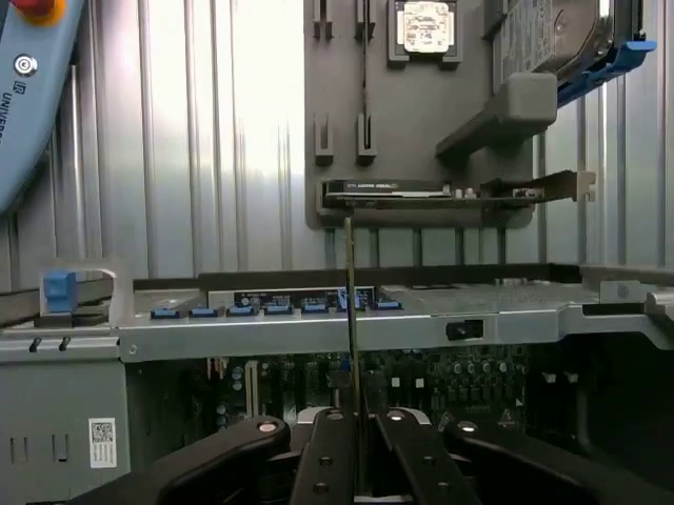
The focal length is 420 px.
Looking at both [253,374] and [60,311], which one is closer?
[60,311]

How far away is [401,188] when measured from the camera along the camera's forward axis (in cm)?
29.6

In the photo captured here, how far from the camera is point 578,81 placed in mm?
256

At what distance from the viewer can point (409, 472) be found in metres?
0.080

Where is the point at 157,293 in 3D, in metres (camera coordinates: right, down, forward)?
(-0.150, 0.030, 0.348)

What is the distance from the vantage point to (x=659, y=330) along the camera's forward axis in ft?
0.768

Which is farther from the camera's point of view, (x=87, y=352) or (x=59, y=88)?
(x=59, y=88)

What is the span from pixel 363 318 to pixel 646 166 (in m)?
0.356

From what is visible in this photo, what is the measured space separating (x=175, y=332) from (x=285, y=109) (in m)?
0.240

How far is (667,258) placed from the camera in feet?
1.296

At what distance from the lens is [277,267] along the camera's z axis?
1.222ft

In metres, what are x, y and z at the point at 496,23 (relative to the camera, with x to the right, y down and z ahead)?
(0.135, -0.197, 0.345)

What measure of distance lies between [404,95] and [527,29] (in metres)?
0.105

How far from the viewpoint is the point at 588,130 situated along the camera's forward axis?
1.275 ft

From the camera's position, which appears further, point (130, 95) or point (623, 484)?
point (130, 95)

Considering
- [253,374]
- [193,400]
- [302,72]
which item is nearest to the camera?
[193,400]

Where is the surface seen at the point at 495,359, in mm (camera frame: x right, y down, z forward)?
(142, 91, 368)

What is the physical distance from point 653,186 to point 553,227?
10.7 centimetres

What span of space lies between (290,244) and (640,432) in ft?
1.023

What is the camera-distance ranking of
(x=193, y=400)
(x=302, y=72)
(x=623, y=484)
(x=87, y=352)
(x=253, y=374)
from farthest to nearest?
(x=302, y=72) → (x=253, y=374) → (x=193, y=400) → (x=87, y=352) → (x=623, y=484)

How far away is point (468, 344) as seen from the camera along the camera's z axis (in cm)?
21.4

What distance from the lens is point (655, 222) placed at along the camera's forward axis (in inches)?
15.50

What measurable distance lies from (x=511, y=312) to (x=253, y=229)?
234 mm
